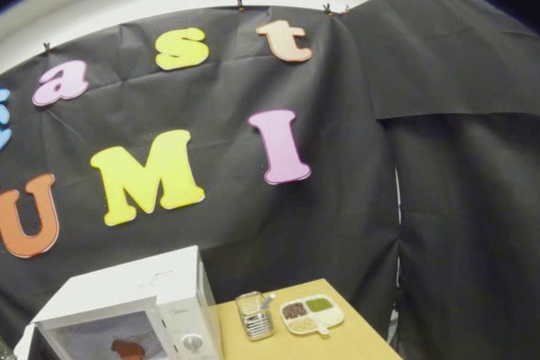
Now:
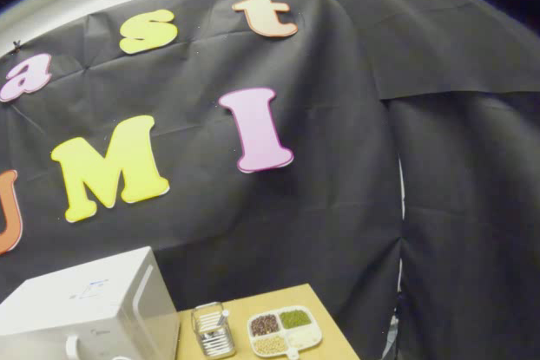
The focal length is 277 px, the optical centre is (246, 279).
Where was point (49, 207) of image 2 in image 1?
[87, 211]
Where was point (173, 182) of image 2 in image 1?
[208, 191]
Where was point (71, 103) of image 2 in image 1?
[110, 113]
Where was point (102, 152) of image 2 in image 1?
[141, 161]
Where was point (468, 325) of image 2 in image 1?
[460, 311]
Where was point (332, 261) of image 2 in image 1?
[341, 260]
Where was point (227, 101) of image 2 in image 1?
[255, 121]
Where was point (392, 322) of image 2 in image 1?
[392, 316]
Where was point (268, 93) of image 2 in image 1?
[290, 114]
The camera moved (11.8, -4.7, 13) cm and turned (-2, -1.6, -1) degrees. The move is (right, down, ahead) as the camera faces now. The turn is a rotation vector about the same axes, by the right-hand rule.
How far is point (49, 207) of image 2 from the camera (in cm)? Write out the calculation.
Same point in image 1: (87, 211)
Lens distortion: too large to triangulate
Estimated depth ≈ 71.5 cm
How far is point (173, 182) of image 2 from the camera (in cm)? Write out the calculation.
Same point in image 1: (208, 191)
Lens distortion: too large to triangulate
Estimated depth ≈ 75.9 cm
